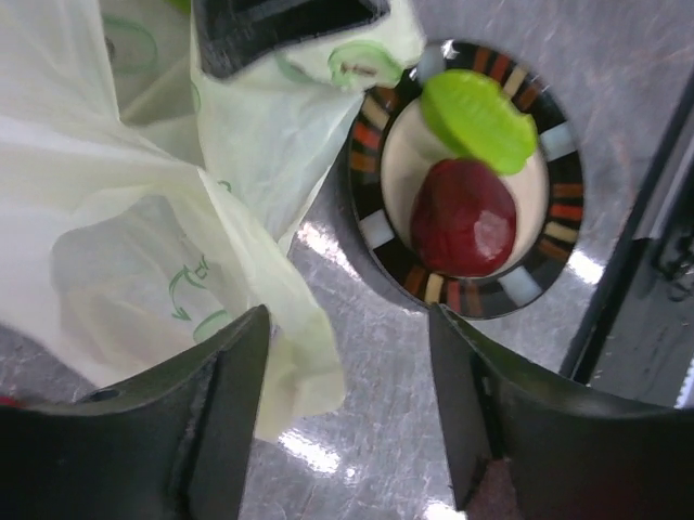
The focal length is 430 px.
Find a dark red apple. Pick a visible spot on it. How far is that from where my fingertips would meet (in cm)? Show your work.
Where the fingertips would meet: at (348, 315), depth ≈ 14.9 cm
Dark red apple: at (464, 217), depth ≈ 27.7 cm
Ahead = object depth - fingertip depth = 27.7 - 14.9 = 12.8 cm
Right of the fingertips ≈ 7.4 cm
Down from the fingertips ≈ -4.8 cm
Straight-line distance = sqrt(ahead^2 + right^2 + down^2) = sqrt(12.8^2 + 7.4^2 + (-4.8)^2) = 15.5 cm
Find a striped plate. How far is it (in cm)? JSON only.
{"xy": [558, 195], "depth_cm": 37.1}
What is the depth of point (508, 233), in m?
0.28
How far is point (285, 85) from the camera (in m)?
0.26
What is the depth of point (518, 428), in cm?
6.8
